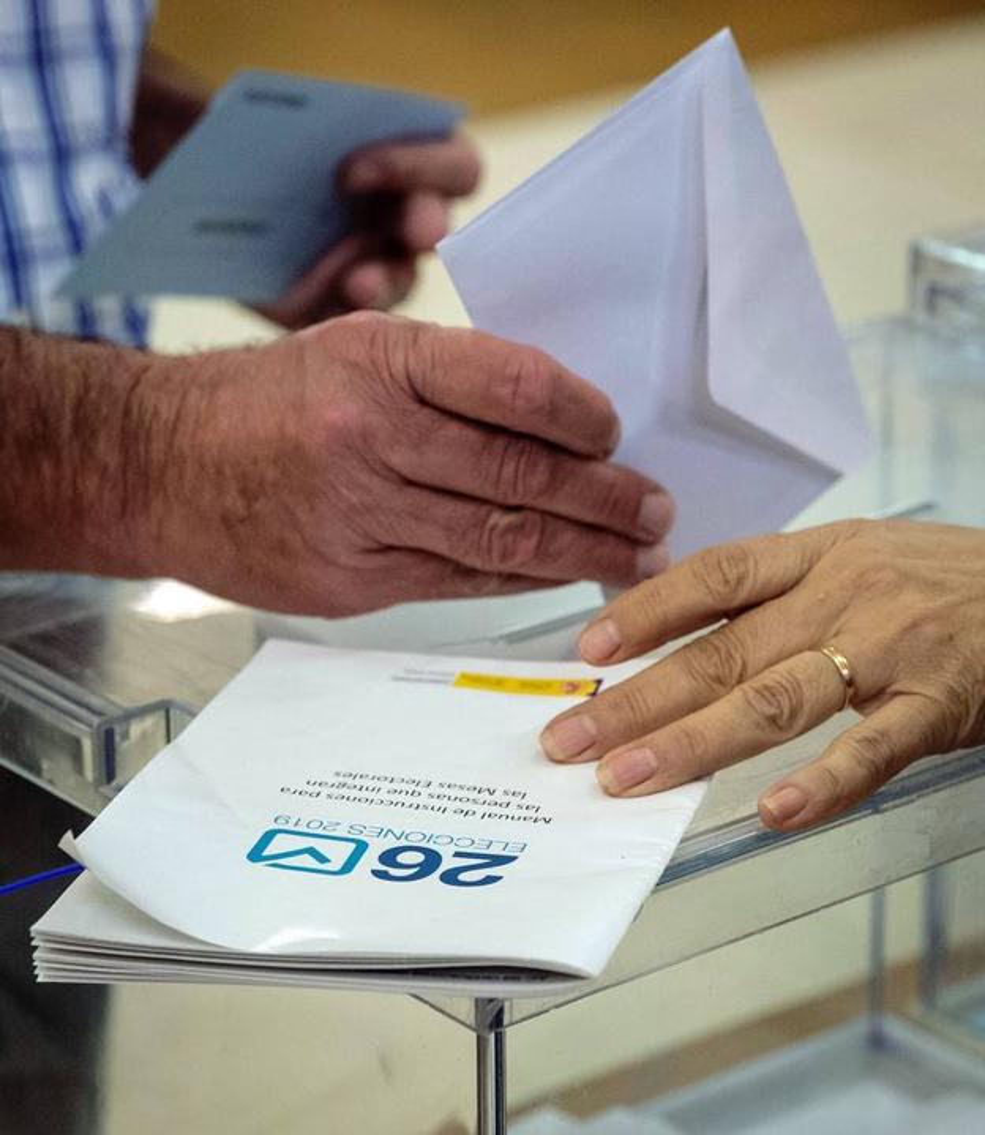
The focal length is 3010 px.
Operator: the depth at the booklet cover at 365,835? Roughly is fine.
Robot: Approx. 763 millimetres.
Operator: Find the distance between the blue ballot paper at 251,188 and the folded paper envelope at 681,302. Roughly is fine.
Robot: Approx. 311 millimetres.
